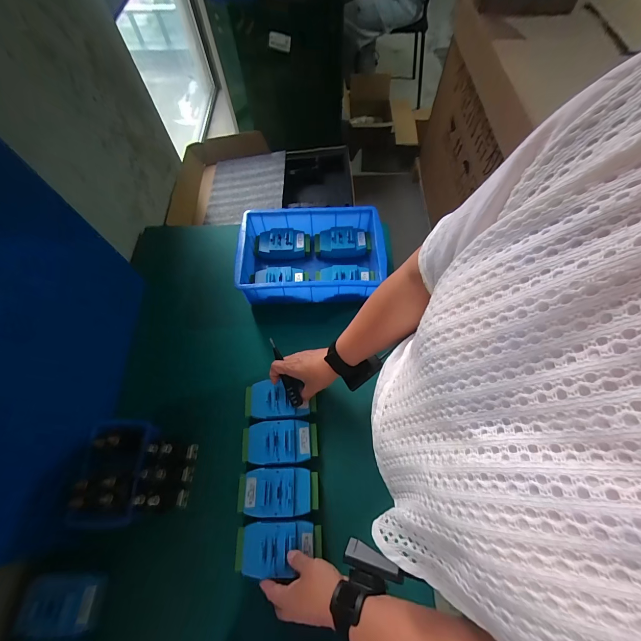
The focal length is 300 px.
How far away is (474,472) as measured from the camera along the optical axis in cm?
19.7

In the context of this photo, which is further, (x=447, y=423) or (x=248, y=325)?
(x=248, y=325)

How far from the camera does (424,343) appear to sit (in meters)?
0.248

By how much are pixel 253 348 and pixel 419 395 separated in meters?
0.432

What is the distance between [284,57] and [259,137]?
718 mm

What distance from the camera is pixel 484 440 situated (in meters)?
0.200

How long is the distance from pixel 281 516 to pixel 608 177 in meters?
0.512

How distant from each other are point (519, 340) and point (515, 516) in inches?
3.90

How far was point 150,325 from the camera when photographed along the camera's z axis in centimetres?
61.8

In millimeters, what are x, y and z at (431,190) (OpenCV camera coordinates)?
(610, -713, 1670)

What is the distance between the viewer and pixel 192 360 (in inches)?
24.18

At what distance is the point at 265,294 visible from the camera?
60.8 centimetres

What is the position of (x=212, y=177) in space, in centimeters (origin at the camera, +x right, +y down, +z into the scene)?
(-38.3, -50.7, 107.8)

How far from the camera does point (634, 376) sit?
147mm

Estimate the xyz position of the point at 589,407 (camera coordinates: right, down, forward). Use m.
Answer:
(0.138, 0.045, 0.156)

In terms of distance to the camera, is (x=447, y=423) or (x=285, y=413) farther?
(x=285, y=413)

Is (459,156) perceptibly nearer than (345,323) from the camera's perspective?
No

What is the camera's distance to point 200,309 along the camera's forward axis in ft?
2.138

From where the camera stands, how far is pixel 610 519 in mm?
140

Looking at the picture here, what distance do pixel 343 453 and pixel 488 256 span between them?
458 millimetres

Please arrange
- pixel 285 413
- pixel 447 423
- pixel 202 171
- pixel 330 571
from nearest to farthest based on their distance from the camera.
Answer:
pixel 447 423 → pixel 330 571 → pixel 285 413 → pixel 202 171

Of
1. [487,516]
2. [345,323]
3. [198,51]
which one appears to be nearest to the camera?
[487,516]

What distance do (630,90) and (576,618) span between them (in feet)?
0.889
